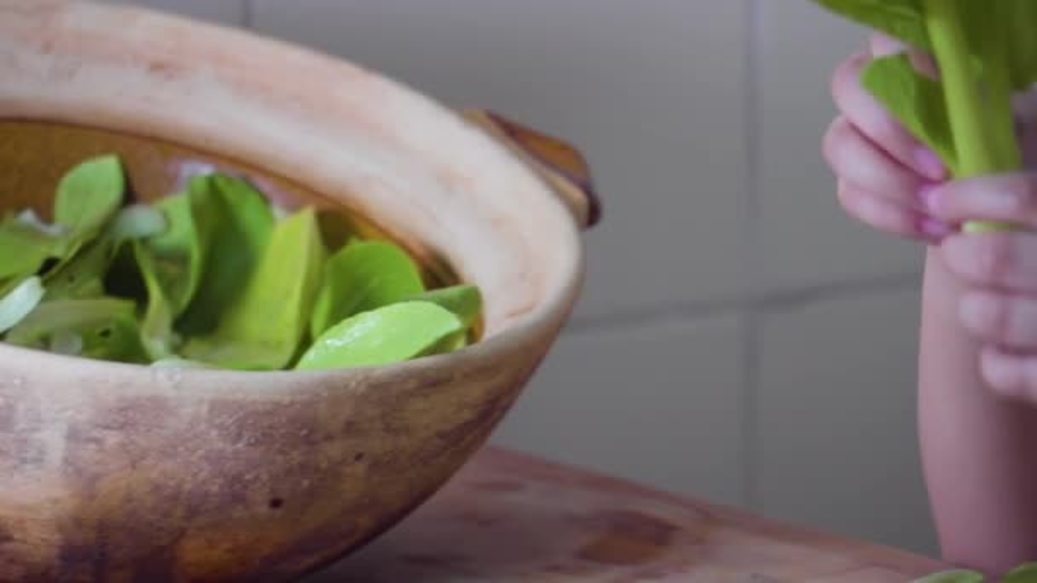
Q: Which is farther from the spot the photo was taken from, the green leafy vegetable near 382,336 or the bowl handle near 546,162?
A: The bowl handle.
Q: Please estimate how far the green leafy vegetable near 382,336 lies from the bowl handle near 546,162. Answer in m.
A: 0.200 m.
